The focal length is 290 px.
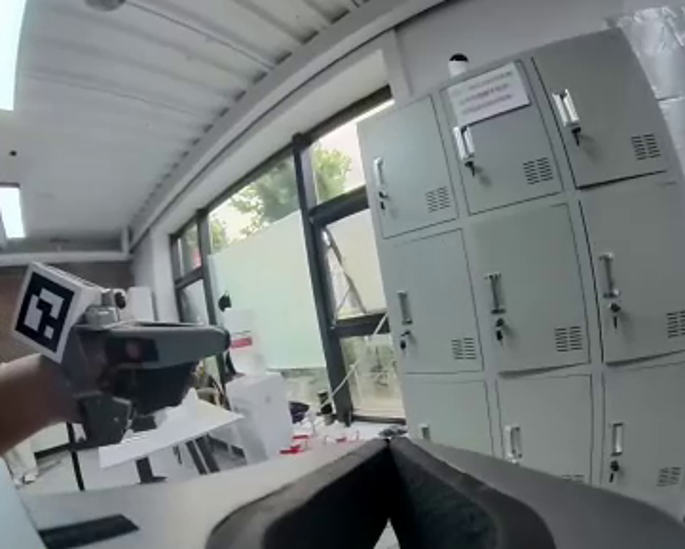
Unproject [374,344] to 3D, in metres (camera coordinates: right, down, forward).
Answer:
(0.218, 0.490, 1.946)

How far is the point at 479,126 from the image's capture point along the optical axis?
73.1 centimetres

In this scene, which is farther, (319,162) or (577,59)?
(319,162)

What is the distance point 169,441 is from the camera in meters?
1.145

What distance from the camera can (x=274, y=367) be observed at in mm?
2672

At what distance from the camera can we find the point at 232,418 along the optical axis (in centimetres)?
144.1

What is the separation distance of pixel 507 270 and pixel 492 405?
1.307 feet

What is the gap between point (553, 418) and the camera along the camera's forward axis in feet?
1.951

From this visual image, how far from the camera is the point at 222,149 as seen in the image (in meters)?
2.486

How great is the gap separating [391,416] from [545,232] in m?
1.620

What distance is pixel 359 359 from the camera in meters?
2.036

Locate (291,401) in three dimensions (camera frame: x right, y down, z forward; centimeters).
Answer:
(-46.2, 108.1, 233.6)

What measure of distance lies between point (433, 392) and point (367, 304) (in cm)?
117.0

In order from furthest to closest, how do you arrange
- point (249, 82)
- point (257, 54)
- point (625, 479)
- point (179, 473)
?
1. point (179, 473)
2. point (249, 82)
3. point (257, 54)
4. point (625, 479)

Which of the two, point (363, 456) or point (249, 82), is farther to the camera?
point (249, 82)

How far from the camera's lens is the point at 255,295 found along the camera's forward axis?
280.4cm

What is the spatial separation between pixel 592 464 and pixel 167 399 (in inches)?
38.67

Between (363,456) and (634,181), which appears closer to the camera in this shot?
(363,456)

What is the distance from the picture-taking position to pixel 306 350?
7.760 feet

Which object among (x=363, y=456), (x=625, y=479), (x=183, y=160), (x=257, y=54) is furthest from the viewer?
(x=183, y=160)

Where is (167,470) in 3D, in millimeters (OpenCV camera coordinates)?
(-1832, 1899, 2361)

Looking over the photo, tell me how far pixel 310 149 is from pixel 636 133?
219.3 centimetres

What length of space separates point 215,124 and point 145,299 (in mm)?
2593
